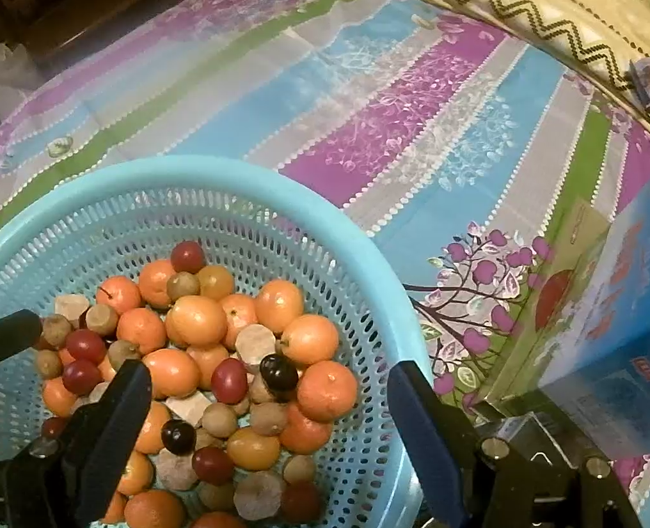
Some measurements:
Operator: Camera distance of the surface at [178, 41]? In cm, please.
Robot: 51.8 cm
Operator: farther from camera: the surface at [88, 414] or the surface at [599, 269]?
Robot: the surface at [599, 269]
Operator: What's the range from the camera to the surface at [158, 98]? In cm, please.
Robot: 44.3 cm
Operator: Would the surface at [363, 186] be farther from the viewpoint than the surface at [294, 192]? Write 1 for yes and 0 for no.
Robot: 1
